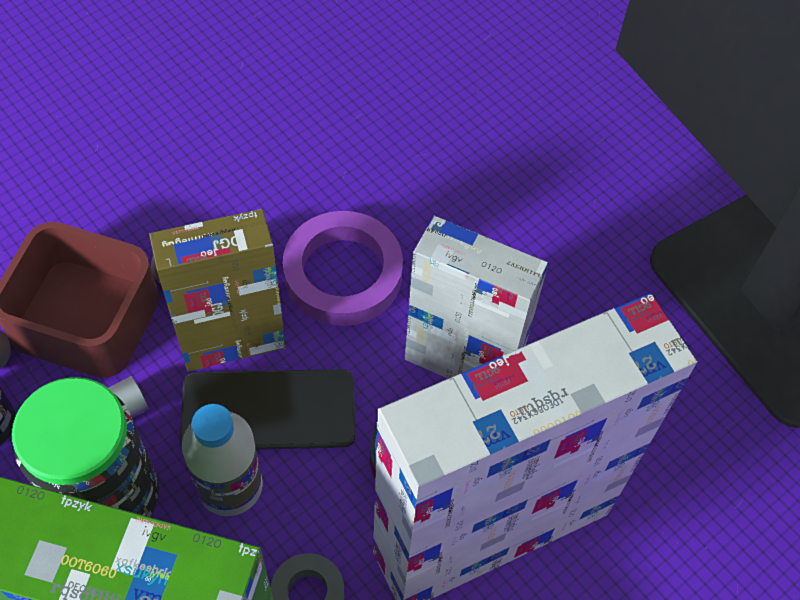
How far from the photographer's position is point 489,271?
33.67 inches

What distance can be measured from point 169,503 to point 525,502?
322mm

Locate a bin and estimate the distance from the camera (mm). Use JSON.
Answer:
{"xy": [77, 299], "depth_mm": 1039}

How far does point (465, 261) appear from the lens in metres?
0.86

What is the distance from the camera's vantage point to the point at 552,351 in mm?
702

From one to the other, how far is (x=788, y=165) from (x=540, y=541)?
0.38m

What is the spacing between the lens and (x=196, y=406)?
0.98 meters

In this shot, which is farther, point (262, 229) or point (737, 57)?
point (737, 57)

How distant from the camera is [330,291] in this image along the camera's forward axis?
1055 mm

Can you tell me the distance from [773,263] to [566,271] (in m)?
0.19

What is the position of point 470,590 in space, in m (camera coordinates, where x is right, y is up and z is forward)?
(0.058, -0.237, 0.920)

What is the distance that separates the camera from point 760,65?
0.93m

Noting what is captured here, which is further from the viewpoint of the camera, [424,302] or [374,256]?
[374,256]

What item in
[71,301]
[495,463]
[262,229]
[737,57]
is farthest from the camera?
[71,301]

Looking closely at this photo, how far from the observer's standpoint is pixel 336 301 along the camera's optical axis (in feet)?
3.35

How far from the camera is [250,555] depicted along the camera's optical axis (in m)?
0.65

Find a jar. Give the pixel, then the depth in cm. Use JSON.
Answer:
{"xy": [84, 446], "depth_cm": 81.3}

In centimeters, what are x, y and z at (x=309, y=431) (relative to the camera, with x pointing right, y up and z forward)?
(-7.8, -11.4, 97.6)
